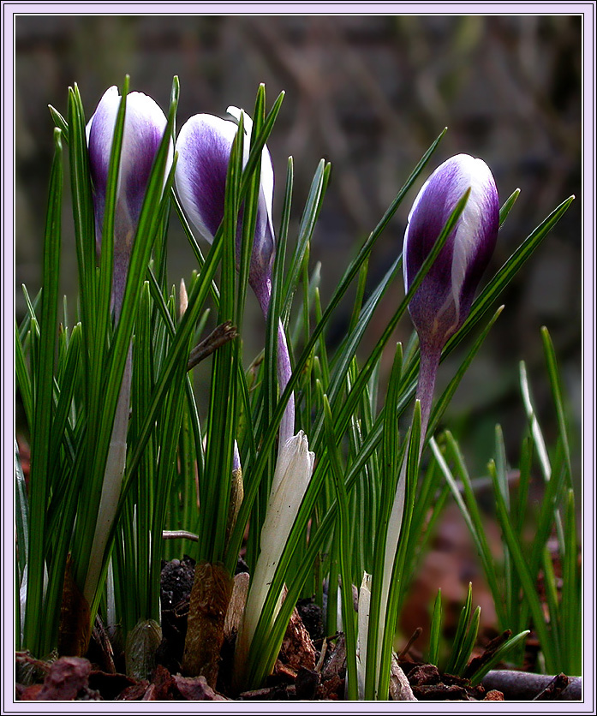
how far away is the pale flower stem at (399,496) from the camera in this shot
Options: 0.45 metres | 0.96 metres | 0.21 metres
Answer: 0.21 metres
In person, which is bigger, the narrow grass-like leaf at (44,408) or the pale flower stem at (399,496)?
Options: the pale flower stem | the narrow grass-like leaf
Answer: the narrow grass-like leaf
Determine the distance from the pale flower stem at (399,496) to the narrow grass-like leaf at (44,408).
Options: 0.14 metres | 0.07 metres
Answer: 0.07 metres
